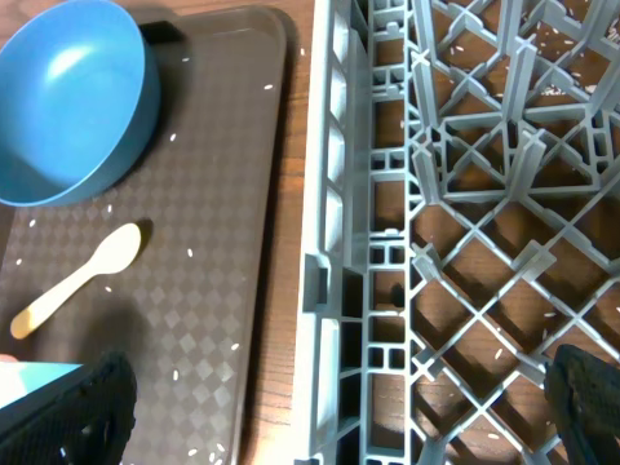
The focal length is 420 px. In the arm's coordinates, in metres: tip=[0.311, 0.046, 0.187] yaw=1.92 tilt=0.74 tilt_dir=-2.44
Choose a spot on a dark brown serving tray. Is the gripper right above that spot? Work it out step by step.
Dark brown serving tray: at (165, 310)
Going straight down, the gripper lands at: (421, 358)
Gap right in the picture ≈ -0.203 m
Gap up in the picture ≈ 0.033 m
Picture right, in the arm's axes = (cos(yaw), sin(yaw)) = (cos(1.92), sin(1.92)) = (-0.342, 0.940)
Picture up, in the arm's axes = (-sin(yaw), cos(yaw)) = (-0.940, -0.342)
Move = gap right · picture right + gap up · picture up = -0.203 · (-0.342, 0.940) + 0.033 · (-0.940, -0.342) = (0.038, -0.202) m
New position = tip + move = (0.311, 0.046) + (0.038, -0.202) = (0.349, -0.156) m
Length of the move = √(0.038² + (-0.202)²) = 0.206 m
Lined up (within 0.02 m)? 0.206 ≥ 0.02, so no
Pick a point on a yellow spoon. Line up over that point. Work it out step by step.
Yellow spoon: at (118, 251)
Going straight down, the gripper lands at: (421, 358)
Gap right in the picture ≈ -0.253 m
Gap up in the picture ≈ 0.083 m
Picture right, in the arm's axes = (cos(yaw), sin(yaw)) = (cos(1.92), sin(1.92)) = (-0.342, 0.940)
Picture up, in the arm's axes = (-sin(yaw), cos(yaw)) = (-0.940, -0.342)
Move = gap right · picture right + gap up · picture up = -0.253 · (-0.342, 0.940) + 0.083 · (-0.940, -0.342) = (0.009, -0.266) m
New position = tip + move = (0.311, 0.046) + (0.009, -0.266) = (0.320, -0.220) m
Length of the move = √(0.009² + (-0.266)²) = 0.266 m
Lined up to begin with (within 0.02 m)? 0.266 ≥ 0.02, so no
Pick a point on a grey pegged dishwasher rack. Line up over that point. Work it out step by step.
Grey pegged dishwasher rack: at (350, 251)
Going straight down, the gripper lands at: (421, 358)
Gap right in the picture ≈ -0.035 m
Gap up in the picture ≈ 0.064 m
Picture right, in the arm's axes = (cos(yaw), sin(yaw)) = (cos(1.92), sin(1.92)) = (-0.342, 0.940)
Picture up, in the arm's axes = (-sin(yaw), cos(yaw)) = (-0.940, -0.342)
Move = gap right · picture right + gap up · picture up = -0.035 · (-0.342, 0.940) + 0.064 · (-0.940, -0.342) = (-0.048, -0.055) m
New position = tip + move = (0.311, 0.046) + (-0.048, -0.055) = (0.263, -0.009) m
Length of the move = √((-0.048)² + (-0.055)²) = 0.073 m
Lined up to begin with (within 0.02 m)? 0.073 ≥ 0.02, so no
